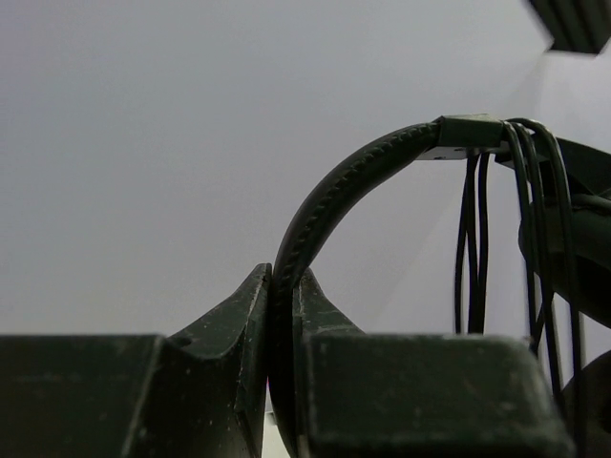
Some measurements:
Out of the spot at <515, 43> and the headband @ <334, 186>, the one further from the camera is the spot at <515, 43>.
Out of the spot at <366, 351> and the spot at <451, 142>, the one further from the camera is the spot at <451, 142>.
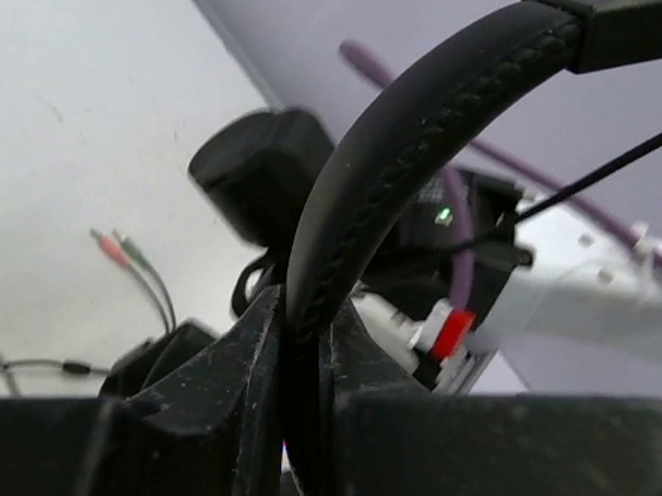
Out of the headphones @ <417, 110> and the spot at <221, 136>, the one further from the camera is the spot at <221, 136>.
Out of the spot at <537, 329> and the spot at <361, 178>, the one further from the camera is the spot at <537, 329>.
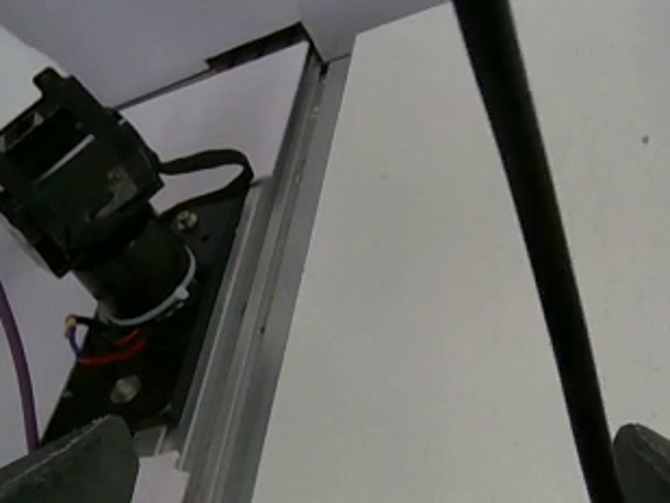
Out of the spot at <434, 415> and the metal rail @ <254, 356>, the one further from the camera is the metal rail @ <254, 356>.
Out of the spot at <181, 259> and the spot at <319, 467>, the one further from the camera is the spot at <181, 259>.
